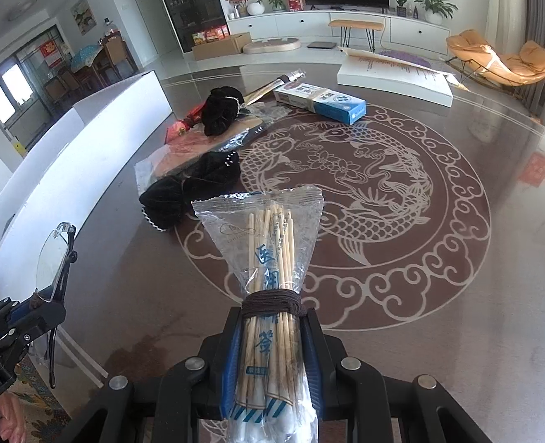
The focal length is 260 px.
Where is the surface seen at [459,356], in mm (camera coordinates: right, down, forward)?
(143, 97, 133)

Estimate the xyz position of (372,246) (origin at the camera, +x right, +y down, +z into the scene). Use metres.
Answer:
(0.085, 0.020, 0.203)

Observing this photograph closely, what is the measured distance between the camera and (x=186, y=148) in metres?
0.32

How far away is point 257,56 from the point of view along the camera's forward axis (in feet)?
7.28

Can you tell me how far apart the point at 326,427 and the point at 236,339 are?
11.0 centimetres

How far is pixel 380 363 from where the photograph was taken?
5.78 inches

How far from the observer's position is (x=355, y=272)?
0.19m

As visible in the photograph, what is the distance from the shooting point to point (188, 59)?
2.83 m

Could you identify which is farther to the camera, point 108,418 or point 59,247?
point 59,247

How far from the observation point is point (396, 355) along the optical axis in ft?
0.48

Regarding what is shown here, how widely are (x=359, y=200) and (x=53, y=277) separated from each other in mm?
273

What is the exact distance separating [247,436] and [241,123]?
337mm

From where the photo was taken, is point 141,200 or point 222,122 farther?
point 222,122

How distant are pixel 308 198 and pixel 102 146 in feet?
1.11

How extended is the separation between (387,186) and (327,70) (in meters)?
0.34

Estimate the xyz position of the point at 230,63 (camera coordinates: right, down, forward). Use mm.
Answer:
(-422, -1662, 2253)

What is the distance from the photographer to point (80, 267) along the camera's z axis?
0.828 ft

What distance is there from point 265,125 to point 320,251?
0.20m

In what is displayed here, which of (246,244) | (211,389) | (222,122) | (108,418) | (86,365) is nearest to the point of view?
(108,418)

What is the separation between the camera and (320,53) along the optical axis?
2.00m

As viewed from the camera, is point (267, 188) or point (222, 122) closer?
point (267, 188)

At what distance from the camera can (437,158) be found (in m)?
0.26

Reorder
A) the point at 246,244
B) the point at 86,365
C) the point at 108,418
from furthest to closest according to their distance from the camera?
the point at 86,365 > the point at 246,244 > the point at 108,418
